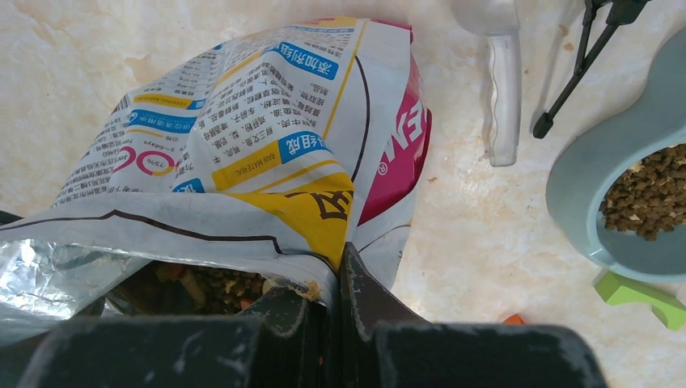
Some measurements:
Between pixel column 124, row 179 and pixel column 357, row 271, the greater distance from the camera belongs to pixel column 124, row 179.
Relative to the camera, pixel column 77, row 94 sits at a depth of 384 mm.
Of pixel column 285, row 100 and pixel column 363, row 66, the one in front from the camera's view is pixel column 285, row 100.
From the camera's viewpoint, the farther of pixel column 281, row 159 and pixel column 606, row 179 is pixel column 606, row 179.
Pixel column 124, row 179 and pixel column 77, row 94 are 312 mm apart.
